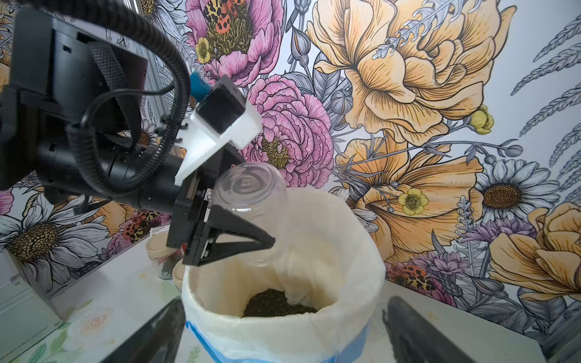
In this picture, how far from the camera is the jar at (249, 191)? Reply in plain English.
The camera's distance to the jar at (249, 191) comes out to 227 mm.
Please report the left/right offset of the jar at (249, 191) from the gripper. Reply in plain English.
In the left-right direction, the jar at (249, 191) is displaced from the claw by 42 mm to the left.
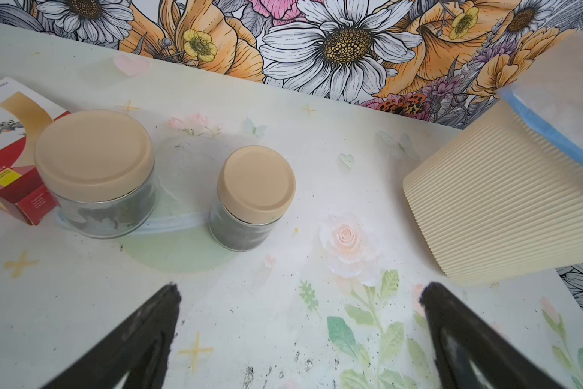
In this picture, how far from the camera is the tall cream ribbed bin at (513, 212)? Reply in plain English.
The camera's distance to the tall cream ribbed bin at (513, 212) comes out to 330 mm.
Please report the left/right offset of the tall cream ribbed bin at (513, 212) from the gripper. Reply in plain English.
In the left-right direction, the tall cream ribbed bin at (513, 212) is displaced from the claw by 273 mm to the right.
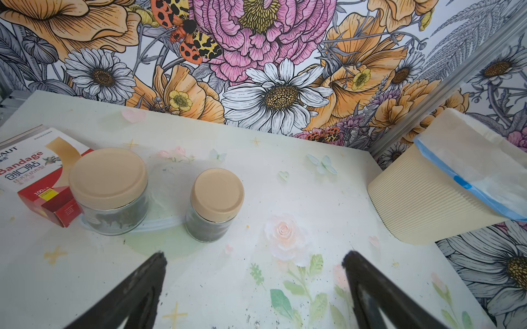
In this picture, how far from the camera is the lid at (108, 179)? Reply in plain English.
The camera's distance to the lid at (108, 179) comes out to 238 mm.
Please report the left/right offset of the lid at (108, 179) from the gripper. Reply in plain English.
In the left-right direction, the lid at (108, 179) is displaced from the claw by 192 mm to the left.
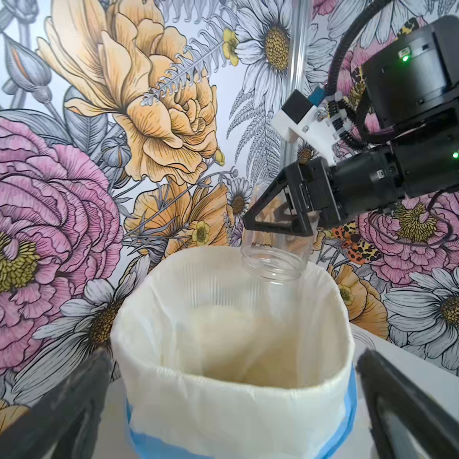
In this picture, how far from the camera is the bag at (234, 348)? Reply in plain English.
The camera's distance to the bag at (234, 348) comes out to 478 mm.
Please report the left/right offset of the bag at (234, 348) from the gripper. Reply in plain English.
In the left-right direction, the bag at (234, 348) is displaced from the claw by 7 mm to the left.
